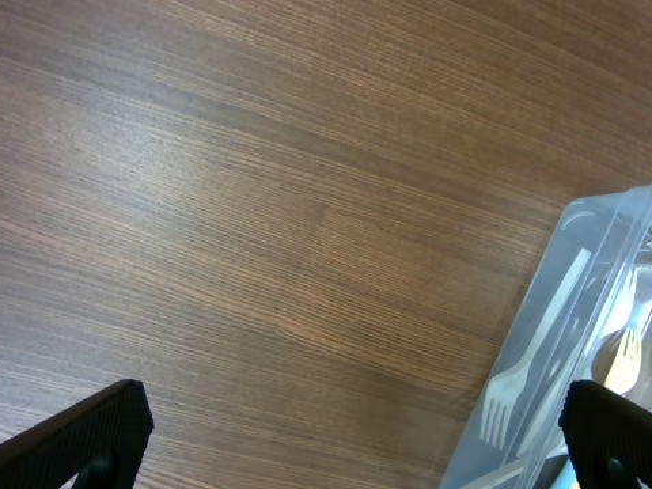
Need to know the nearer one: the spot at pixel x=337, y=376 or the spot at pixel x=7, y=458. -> the spot at pixel x=7, y=458
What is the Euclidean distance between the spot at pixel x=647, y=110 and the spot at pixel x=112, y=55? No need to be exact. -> approx. 40 cm
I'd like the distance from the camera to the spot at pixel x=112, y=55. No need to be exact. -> approx. 30 cm
